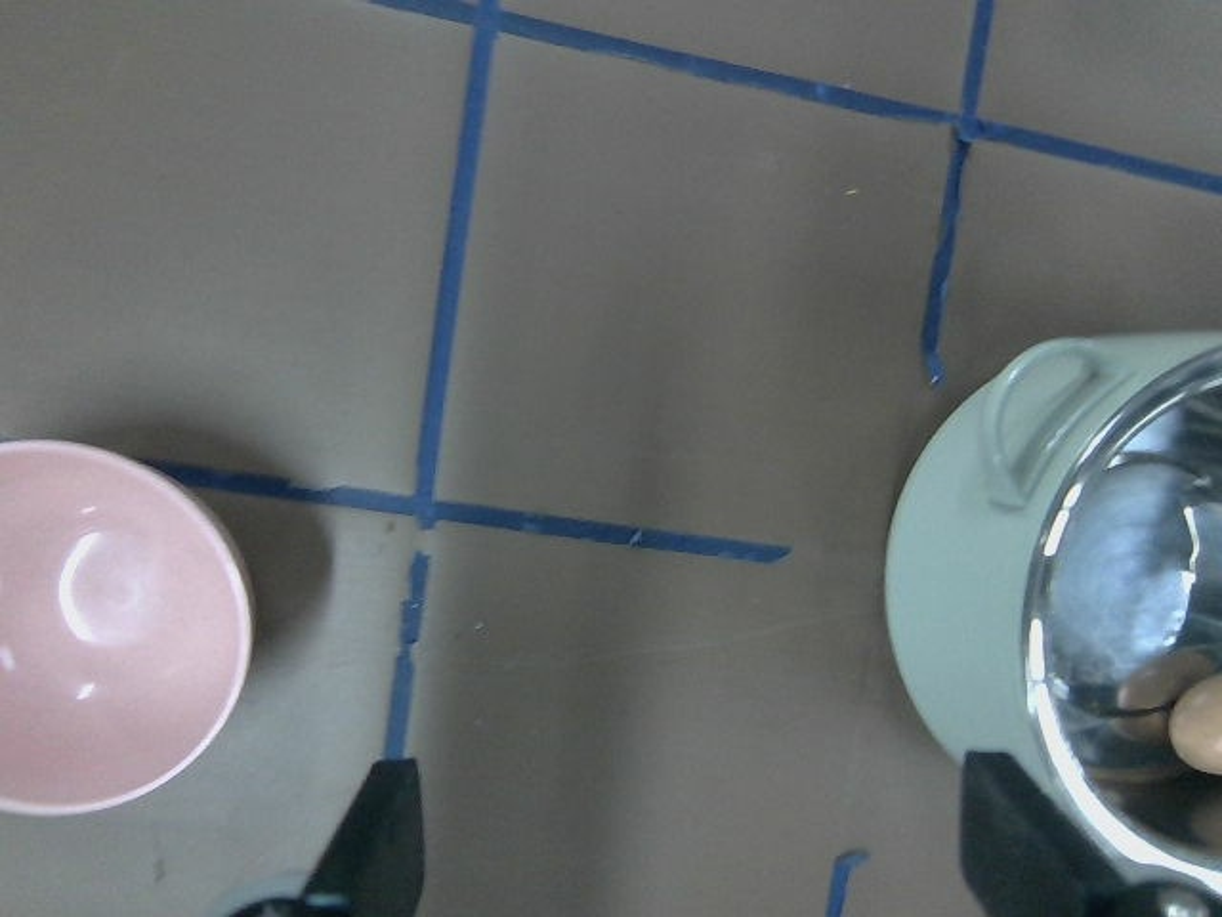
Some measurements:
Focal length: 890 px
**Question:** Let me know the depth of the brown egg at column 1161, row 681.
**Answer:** The brown egg at column 1161, row 681 sits about 482 mm away.

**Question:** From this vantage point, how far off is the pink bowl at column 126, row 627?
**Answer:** Estimated at 426 mm.

